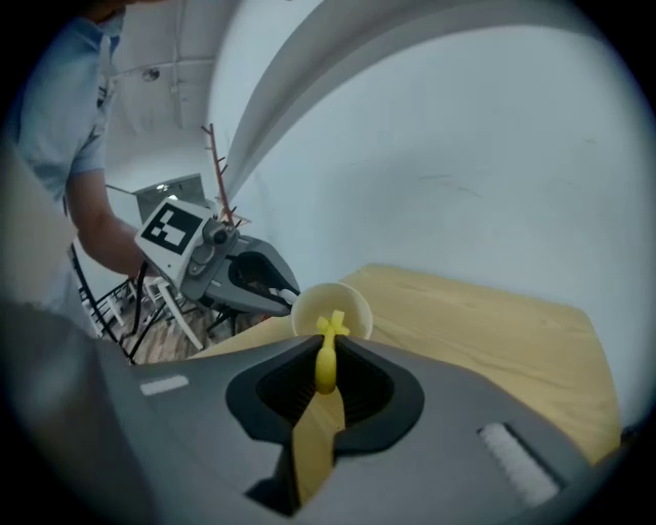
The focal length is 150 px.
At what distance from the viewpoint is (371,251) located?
0.493 m

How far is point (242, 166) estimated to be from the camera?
1.109 metres

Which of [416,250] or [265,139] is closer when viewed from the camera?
[416,250]

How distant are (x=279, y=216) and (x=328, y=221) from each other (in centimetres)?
44.9

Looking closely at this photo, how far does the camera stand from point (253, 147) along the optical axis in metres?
0.836

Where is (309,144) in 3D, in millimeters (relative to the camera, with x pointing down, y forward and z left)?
(-430, 497, 75)

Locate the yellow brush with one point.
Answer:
(326, 359)

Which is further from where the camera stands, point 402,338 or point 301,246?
point 301,246

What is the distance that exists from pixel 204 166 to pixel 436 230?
3425mm

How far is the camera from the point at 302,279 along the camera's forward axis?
3.234 ft

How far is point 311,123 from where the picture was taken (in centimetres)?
44.8

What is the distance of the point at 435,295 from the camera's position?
0.923 ft

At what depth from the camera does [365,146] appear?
1.179 feet

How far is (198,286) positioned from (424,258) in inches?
17.83

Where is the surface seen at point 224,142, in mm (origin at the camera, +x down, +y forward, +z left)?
(-844, 827, 749)

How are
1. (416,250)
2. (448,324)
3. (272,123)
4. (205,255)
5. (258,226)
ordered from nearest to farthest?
(205,255) → (448,324) → (416,250) → (272,123) → (258,226)

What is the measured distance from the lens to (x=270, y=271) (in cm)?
18.8

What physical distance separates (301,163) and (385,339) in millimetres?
659
